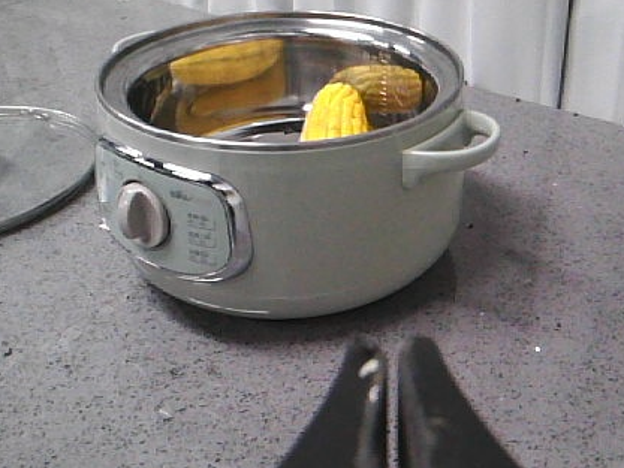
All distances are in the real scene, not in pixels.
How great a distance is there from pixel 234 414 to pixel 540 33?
0.503 metres

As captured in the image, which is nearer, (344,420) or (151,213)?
(344,420)

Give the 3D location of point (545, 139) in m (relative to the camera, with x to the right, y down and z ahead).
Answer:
(0.219, -0.088, 0.668)

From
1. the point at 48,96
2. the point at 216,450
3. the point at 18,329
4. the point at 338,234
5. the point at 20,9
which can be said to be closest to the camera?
the point at 216,450

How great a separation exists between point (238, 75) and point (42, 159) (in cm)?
20.9

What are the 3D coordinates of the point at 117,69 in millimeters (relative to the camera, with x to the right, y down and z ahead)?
(-126, -108, 491)

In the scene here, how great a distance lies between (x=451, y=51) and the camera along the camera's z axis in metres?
0.497

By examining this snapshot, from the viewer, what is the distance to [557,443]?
1.251 feet

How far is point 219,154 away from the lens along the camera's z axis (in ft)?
1.302

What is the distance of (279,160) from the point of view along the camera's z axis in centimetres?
39.2

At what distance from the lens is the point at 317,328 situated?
0.466 metres

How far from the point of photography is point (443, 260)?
0.520 metres

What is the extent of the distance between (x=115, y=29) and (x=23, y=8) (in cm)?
18.7

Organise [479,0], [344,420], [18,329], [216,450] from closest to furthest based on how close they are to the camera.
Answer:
1. [344,420]
2. [216,450]
3. [18,329]
4. [479,0]

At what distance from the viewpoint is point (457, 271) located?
509mm

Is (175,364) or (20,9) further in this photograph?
(20,9)

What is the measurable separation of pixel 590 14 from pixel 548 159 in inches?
6.31

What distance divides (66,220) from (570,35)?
0.497 m

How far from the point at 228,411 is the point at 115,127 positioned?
17.5cm

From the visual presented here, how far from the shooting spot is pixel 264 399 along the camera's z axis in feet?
1.373

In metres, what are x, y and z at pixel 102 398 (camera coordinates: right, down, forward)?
(-0.115, 0.091, 0.428)

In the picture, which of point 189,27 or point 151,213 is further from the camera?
point 189,27

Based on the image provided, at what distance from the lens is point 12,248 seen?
1.827ft
